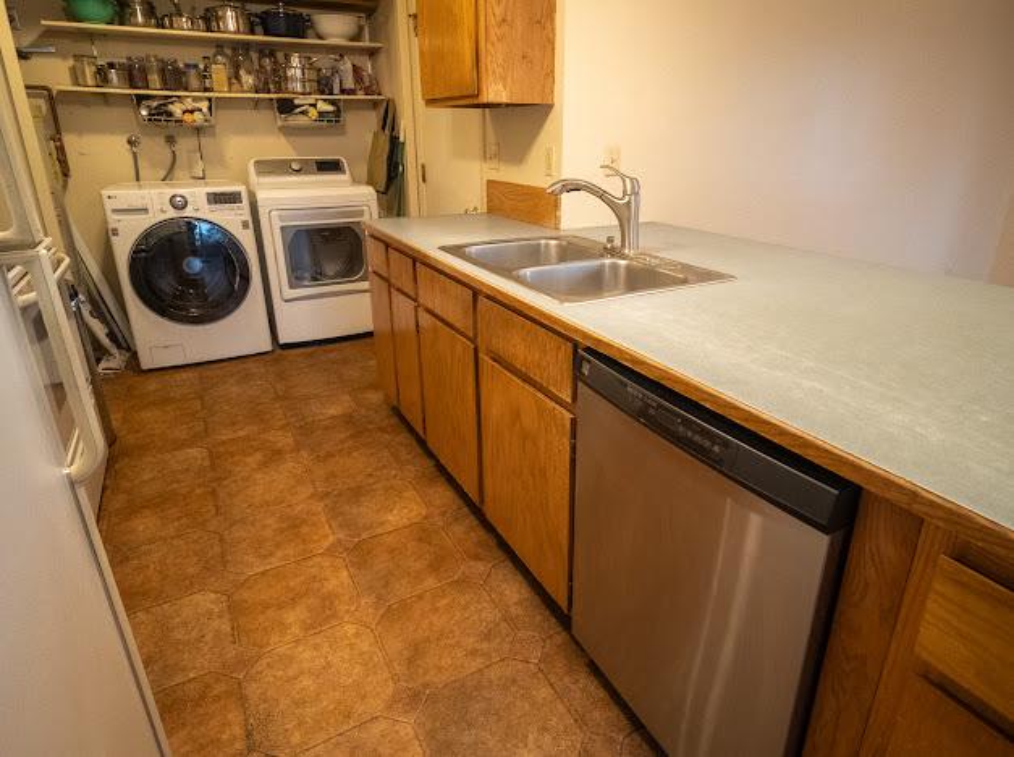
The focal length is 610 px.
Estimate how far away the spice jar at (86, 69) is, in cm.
319.7
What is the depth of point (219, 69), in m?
3.477
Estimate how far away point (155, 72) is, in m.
3.318
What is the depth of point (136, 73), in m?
3.273
